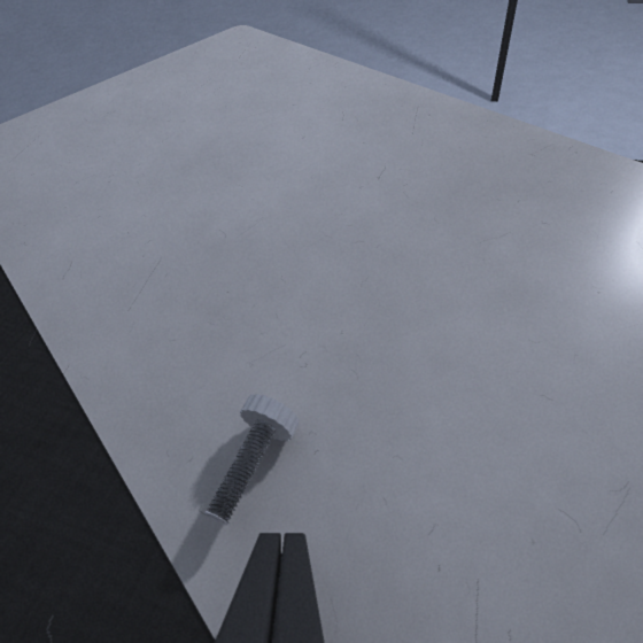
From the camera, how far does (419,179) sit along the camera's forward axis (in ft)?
0.78

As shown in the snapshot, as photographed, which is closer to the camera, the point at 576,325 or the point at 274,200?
the point at 576,325

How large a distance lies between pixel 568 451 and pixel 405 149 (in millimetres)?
183

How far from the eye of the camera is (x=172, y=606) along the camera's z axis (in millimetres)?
128

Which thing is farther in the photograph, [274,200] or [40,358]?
[274,200]

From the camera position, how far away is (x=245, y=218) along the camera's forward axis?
234 millimetres

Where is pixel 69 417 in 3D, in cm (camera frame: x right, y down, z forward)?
(-9.6, 3.7, 17.1)

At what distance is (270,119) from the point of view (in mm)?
296

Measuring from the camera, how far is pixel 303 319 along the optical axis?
0.19 meters

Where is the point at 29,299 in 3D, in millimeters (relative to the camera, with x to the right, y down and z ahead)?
(-139, -11, 214)

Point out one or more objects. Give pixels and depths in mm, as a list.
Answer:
- bolt (264, 426): 144 mm

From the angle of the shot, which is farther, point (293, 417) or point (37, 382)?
point (37, 382)

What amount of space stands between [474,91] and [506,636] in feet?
7.76

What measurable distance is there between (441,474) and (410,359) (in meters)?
0.04

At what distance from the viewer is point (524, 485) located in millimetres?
137

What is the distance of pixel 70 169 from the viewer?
0.28m

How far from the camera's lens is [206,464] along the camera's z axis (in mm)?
152

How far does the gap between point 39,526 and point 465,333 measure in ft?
0.53
